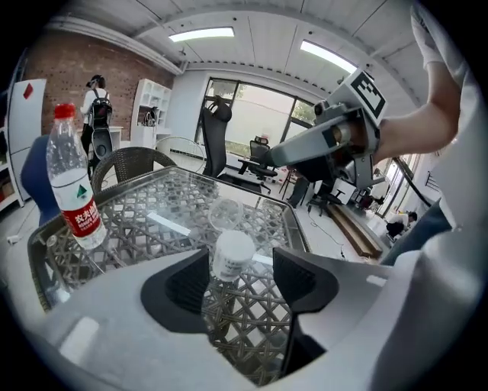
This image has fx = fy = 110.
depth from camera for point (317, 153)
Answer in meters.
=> about 0.10 meters
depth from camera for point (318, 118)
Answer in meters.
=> about 0.15 meters
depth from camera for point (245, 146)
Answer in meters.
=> about 3.21 meters
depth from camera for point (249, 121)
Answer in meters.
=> about 2.92 meters
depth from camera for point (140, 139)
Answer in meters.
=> about 2.01 meters
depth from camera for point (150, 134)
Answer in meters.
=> about 2.10 meters
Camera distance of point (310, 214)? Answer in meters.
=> about 2.07 meters
